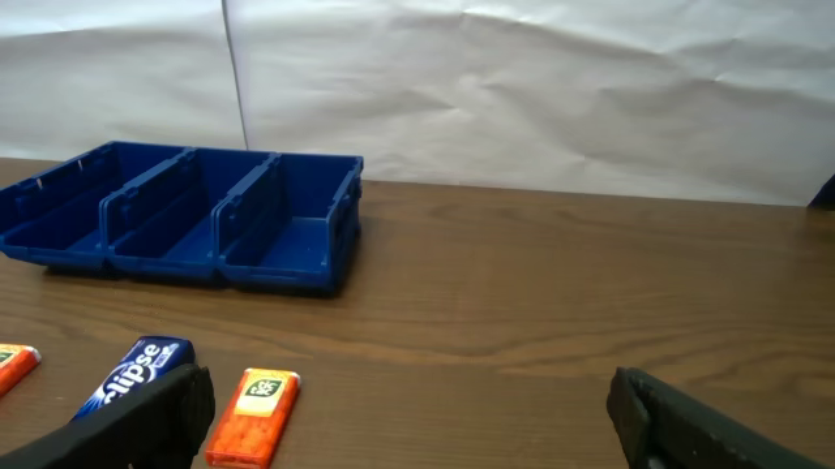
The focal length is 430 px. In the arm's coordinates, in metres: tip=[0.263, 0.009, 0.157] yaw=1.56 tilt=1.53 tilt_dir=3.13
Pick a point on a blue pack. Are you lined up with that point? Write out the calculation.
Blue pack: pixel (161, 352)
Spot straight below the gripper: below the picture
Offset right in the picture ≈ -0.173 m
Offset up in the picture ≈ 0.138 m
Picture right, in the arm's axes = (cos(yaw), sin(yaw)) = (cos(1.56), sin(1.56)) = (0.011, 1.000)
Picture up, in the arm's axes = (-sin(yaw), cos(yaw)) = (-1.000, 0.011)
Move = offset right × picture right + offset up × picture up = -0.173 × (0.011, 1.000) + 0.138 × (-1.000, 0.011) = (-0.140, -0.171) m
Target = tip + move = (0.263, 0.009) + (-0.140, -0.171) = (0.123, -0.162) m
Distance to move = √((-0.140)² + (-0.171)²) = 0.221 m
Lined up (within 0.02 m)? 0.221 ≥ 0.02, so no
